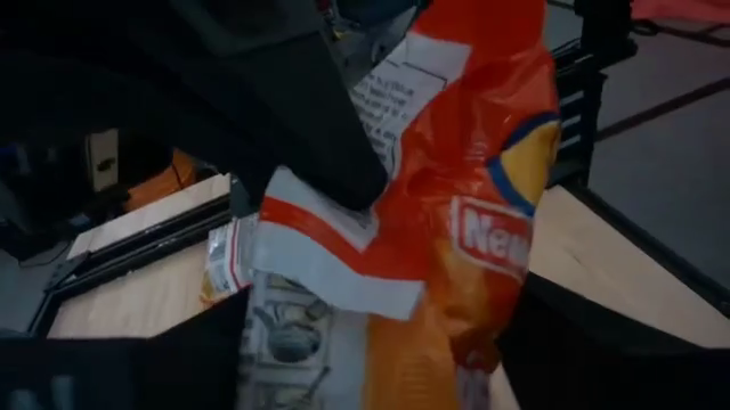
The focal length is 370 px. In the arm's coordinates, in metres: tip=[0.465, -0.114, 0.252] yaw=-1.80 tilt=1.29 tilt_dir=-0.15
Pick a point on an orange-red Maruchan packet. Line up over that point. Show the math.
Orange-red Maruchan packet: at (414, 265)
Going straight down, the gripper lands at: (401, 272)
Gap right in the image ≈ 0.009 m
Gap up in the image ≈ -0.028 m
Image right, in the arm's axes = (cos(yaw), sin(yaw)) = (cos(-1.80), sin(-1.80)) = (-0.227, -0.974)
Image up, in the arm's axes = (-sin(yaw), cos(yaw)) = (0.974, -0.227)
Move = gap right × image right + gap up × image up = 0.009 × (-0.227, -0.974) + (-0.028) × (0.974, -0.227) = (-0.029, -0.002) m
Target = tip + move = (0.465, -0.114) + (-0.029, -0.002) = (0.436, -0.116) m
Distance to move = √((-0.029)² + (-0.002)²) = 0.029 m
Lined up already (within 0.02 m)? 0.029 ≥ 0.02, so no
